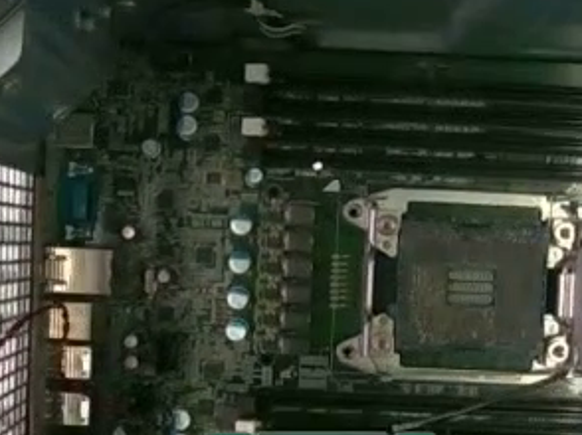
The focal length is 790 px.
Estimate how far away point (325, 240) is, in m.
0.32
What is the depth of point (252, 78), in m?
0.30
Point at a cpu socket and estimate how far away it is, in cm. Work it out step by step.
Pixel: (480, 277)
Endpoints: (463, 381), (472, 191)
Span in the image = √((472 - 463)² + (381 - 191)²) = 190 px
Physical span ≈ 7.6 cm
Distance from the camera = focal length · physical span / span in the image = 790 · 7.6 / 190 = 31.6 cm
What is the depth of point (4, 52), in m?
0.18
